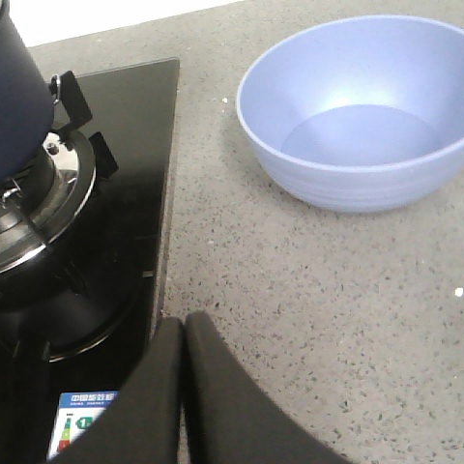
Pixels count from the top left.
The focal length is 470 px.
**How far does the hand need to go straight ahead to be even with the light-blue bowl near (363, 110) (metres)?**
around 0.262 m

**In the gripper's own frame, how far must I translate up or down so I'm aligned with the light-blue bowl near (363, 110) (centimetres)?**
up: 2.4 cm

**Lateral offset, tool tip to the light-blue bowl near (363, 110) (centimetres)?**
right: 13.6 cm

